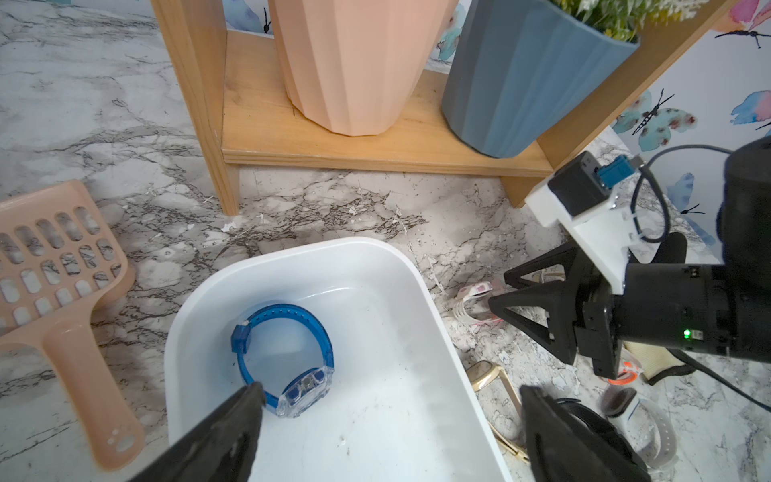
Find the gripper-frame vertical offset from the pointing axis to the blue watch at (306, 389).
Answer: down 7.0 centimetres
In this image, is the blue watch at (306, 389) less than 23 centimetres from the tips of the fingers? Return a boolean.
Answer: true
